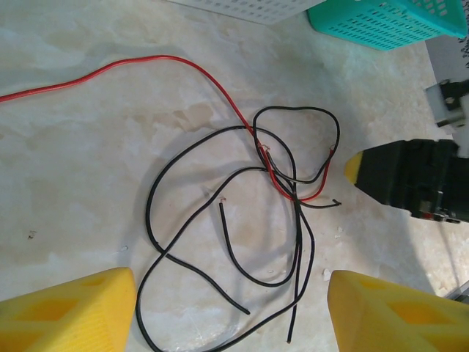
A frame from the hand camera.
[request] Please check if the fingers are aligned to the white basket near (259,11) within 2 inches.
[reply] no
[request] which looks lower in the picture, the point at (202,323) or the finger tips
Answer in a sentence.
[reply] The point at (202,323) is lower in the picture.
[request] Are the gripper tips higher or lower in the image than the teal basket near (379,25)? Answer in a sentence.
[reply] In the image, the gripper tips appear lower than the teal basket near (379,25).
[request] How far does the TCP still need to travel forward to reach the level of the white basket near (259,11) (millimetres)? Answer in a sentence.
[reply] Projected onto the approach axis, the distance from the fingertips to the white basket near (259,11) comes to 272 millimetres.
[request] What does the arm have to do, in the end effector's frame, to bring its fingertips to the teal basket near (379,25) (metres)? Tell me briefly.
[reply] You'd move 0.192 metres right, 0.088 metres up and 0.353 metres forward.
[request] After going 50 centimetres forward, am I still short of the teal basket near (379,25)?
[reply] no
